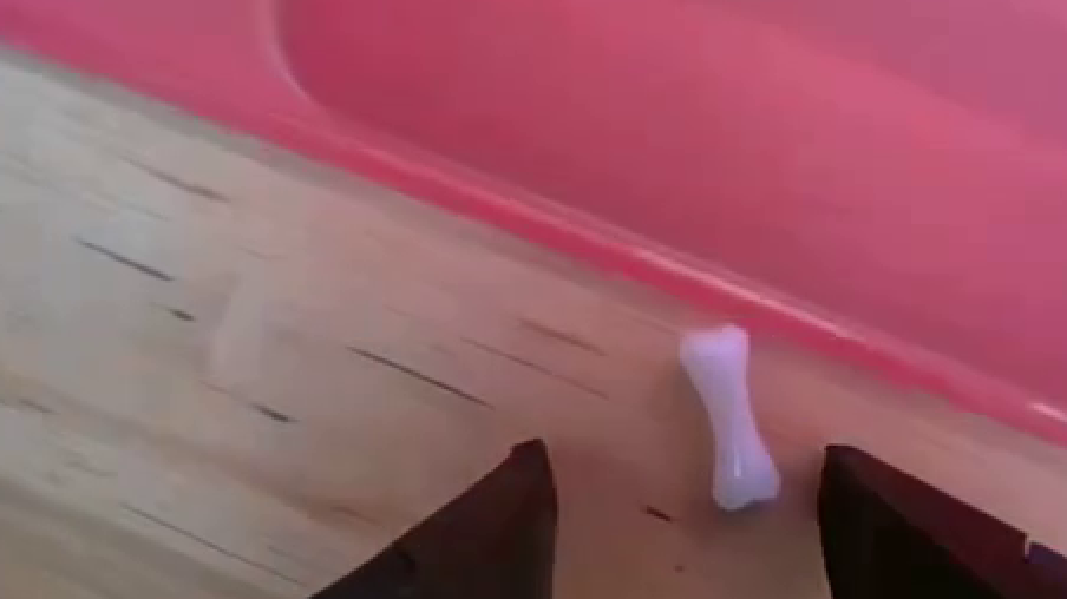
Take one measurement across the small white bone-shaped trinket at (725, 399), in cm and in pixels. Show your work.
Real size ≈ 2.6 cm
Edge pixels: (709, 329), (750, 506)
Apparent size = √((750 − 709)² + (506 − 329)²) = 182 px
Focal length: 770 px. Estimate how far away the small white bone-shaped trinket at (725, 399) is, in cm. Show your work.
Distance from the camera = focal length × real size / apparent size = 770 × 2.6 / 182 = 11.0 cm
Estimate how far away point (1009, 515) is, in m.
0.108
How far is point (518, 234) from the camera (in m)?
0.107
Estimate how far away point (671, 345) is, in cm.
10.7
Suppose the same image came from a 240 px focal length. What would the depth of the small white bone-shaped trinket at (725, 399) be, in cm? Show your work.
Distance from the camera = focal length × real size / apparent size = 240 × 2.6 / 182 = 3.4 cm
